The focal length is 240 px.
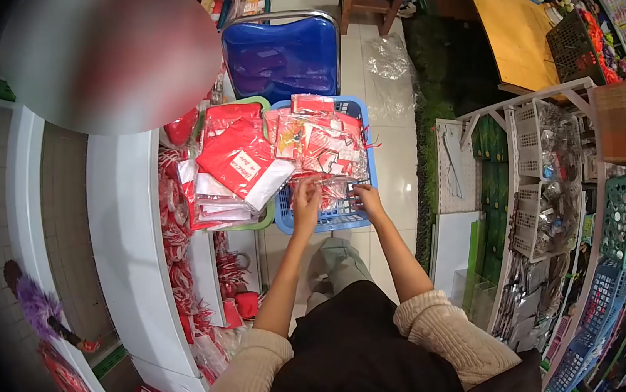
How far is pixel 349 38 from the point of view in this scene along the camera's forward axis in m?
1.253

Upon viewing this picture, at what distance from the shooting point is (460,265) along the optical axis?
1.162 m

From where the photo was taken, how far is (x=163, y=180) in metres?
0.691

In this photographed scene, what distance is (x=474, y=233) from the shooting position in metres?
1.153

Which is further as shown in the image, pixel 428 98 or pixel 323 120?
pixel 428 98

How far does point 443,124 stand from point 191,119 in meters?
1.264

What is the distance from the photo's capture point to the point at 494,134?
93.4 centimetres

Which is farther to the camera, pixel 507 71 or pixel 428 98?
pixel 428 98

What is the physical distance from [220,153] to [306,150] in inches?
9.84

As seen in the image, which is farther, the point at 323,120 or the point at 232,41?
the point at 323,120

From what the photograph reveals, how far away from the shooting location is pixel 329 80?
2.185 ft

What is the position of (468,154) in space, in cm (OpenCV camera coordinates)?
(93.4, -25.2, 118.9)

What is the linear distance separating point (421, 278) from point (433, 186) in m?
0.976

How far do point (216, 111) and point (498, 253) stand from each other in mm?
1578

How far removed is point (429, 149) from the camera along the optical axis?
1.215 metres

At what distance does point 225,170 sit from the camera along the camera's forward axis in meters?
0.624

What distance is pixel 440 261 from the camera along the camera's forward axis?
117.9 cm

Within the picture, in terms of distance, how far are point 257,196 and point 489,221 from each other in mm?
1295

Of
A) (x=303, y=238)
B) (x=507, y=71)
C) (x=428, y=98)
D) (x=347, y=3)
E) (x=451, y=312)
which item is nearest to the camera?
(x=451, y=312)

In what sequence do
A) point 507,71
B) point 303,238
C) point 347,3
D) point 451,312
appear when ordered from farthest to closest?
point 347,3, point 507,71, point 303,238, point 451,312

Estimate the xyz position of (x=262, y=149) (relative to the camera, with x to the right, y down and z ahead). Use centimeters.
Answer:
(-14.2, -13.0, 65.2)

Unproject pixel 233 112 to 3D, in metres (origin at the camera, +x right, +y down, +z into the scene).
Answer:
(-0.259, -0.265, 0.701)

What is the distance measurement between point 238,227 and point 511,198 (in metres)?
1.137
